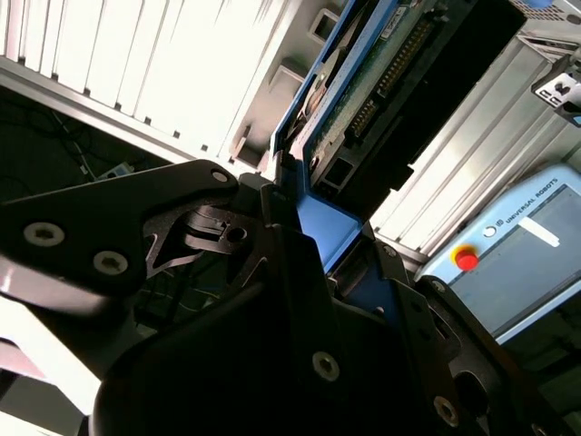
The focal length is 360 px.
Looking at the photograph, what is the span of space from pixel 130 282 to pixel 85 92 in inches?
18.79

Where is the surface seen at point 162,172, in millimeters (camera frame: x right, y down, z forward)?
(-35, -12, 98)

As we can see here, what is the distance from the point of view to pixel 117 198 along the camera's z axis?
0.270 ft

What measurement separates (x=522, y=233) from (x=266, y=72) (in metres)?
0.417

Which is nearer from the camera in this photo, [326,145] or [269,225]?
[269,225]

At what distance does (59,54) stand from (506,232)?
625mm

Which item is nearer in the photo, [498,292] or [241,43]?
[241,43]

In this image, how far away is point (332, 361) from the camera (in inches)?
2.68

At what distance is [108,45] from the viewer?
1.380ft

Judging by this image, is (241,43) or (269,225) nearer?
(269,225)

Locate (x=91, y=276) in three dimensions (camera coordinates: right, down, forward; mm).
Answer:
(-36, 11, 64)

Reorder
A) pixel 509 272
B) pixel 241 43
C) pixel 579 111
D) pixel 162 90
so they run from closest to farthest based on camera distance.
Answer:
1. pixel 579 111
2. pixel 241 43
3. pixel 162 90
4. pixel 509 272

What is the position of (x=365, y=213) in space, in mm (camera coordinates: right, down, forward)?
(28, -1, 132)

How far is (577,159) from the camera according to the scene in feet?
1.578

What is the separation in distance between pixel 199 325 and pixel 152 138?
459 mm

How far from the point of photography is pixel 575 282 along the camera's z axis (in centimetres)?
55.0

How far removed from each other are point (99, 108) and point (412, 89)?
1.500 ft

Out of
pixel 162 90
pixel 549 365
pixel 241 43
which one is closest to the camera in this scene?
pixel 241 43

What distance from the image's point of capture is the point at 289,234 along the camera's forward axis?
9.6 centimetres

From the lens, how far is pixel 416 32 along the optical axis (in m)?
0.109

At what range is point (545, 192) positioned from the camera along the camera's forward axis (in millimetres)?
469

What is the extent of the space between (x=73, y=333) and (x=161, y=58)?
0.434 metres

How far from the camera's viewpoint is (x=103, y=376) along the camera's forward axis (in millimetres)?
61
